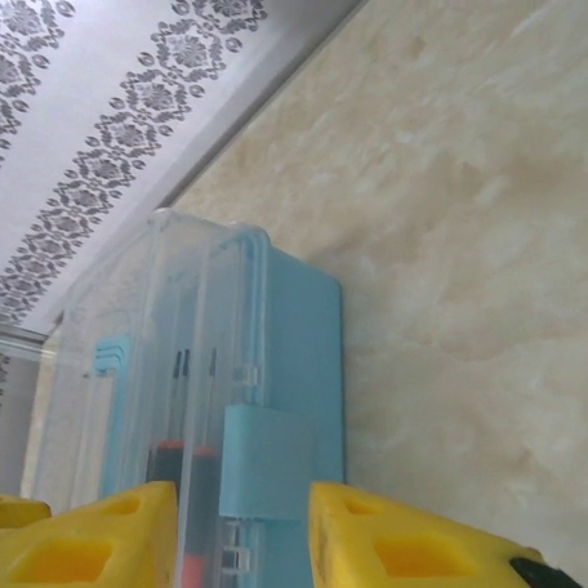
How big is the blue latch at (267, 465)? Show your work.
True size ~ 4.7 cm
Edges: (264, 519), (271, 409)
Size in pixels = sqrt((271 - 264)**2 + (519 - 409)**2) = 110 px
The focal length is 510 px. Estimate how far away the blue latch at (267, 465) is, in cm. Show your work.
Distance from the camera = focal length * true size / size in pixels = 510 * 4.7 / 110 = 21.8 cm
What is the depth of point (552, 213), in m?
0.224
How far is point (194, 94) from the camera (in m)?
0.496
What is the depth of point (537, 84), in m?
0.247
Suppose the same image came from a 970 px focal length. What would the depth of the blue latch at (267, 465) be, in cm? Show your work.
Distance from the camera = focal length * true size / size in pixels = 970 * 4.7 / 110 = 41.4 cm
